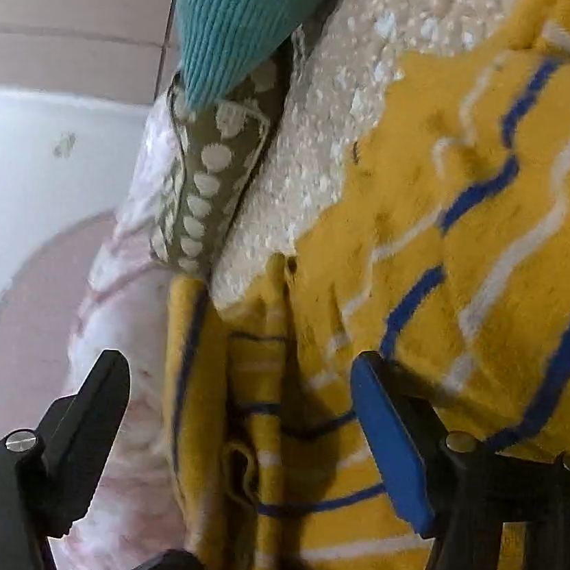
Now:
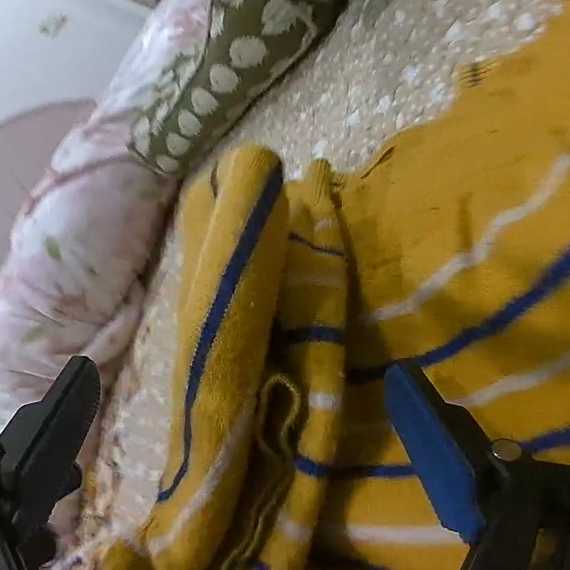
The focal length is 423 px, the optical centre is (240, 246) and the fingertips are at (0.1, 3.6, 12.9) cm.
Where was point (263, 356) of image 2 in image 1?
[221, 431]
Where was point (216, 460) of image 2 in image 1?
[199, 511]
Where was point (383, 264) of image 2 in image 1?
[307, 345]
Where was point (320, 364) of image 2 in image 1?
[262, 432]
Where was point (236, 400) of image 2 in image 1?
[204, 467]
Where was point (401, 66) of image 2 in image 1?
[329, 143]
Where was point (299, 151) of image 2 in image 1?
[278, 237]
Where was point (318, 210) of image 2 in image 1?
[270, 302]
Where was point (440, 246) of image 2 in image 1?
[325, 330]
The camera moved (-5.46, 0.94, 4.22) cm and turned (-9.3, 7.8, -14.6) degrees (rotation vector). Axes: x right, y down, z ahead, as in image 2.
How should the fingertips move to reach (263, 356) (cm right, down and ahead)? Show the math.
In image 1: (221, 431)
Lens distortion: noticeable, but triangulation still works here
Without the rotation = (221, 431) rotated by (9.3, -7.8, 14.6) degrees = (129, 340)
Disparity in x = 129 − 263 = -134 px
Pixels from centre = 129 − 240 = -111 px
Depth = (focal length × move right − pixels from centre × move ahead) / disparity = (423 × (-5.46) − (-111) × 4.22) / (-134) = (-2309.58 − (-468.42)) / (-134) = -1841.16 / (-134) = 13.7 cm
Right of the camera = (x − centre x) × depth / focal length = (263 − 240) × 13.7 / 423 = 0.7 cm
Down from the camera = (y − centre y) × depth / focal length = (356 − 246) × 13.7 / 423 = 3.6 cm
Offset = (right, down, depth) − fingertips = (0.7, 3.6, 13.7) − (0.1, 3.6, 12.9) = (0.6, 0.0, 0.8) cm
Between the fingers? maybe
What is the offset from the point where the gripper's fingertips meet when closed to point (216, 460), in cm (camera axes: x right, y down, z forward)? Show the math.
In image 1: (199, 511)
Lens distortion: too large to triangulate
Estimated depth ≈ 11.7 cm
Right of the camera ≈ -0.7 cm
Down from the camera ≈ 6.5 cm
Offset = (right, down, depth) − fingertips = (-0.7, 6.5, 11.7) − (0.1, 3.6, 12.9) = (-0.8, 2.9, -1.2) cm
Between the fingers? no
